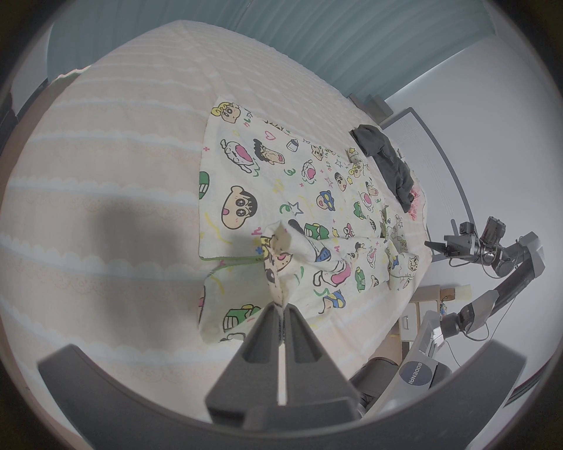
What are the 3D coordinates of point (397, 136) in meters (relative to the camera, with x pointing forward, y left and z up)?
(1.189, -1.208, 0.923)

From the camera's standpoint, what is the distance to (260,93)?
11.45 inches

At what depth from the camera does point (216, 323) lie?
0.111 metres

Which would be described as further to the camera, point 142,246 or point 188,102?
point 188,102

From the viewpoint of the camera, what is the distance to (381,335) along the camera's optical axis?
0.857 feet

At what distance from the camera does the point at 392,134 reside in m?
1.236

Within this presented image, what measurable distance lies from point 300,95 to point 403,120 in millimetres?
1526

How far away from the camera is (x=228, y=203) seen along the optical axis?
0.163m

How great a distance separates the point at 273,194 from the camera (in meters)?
0.184

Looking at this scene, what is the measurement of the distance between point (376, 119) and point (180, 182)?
2.056 m

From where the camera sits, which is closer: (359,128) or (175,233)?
(175,233)

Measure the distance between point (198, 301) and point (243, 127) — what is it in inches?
9.72

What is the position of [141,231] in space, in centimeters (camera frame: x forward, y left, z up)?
(11.1, 13.1, -0.6)

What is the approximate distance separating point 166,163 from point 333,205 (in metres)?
0.274

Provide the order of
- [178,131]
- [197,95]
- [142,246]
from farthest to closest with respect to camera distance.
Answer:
[197,95] → [178,131] → [142,246]

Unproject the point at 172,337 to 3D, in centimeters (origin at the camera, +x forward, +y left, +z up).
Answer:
(9.7, 9.6, -10.0)

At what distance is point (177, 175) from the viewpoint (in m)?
0.146

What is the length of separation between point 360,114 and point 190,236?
1401 millimetres

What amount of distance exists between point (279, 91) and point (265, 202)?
1.297ft

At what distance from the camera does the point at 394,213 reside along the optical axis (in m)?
0.438

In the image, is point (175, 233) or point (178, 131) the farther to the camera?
point (178, 131)

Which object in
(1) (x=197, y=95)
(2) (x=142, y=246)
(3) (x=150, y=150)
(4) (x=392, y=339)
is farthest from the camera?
(4) (x=392, y=339)

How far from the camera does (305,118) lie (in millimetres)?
360
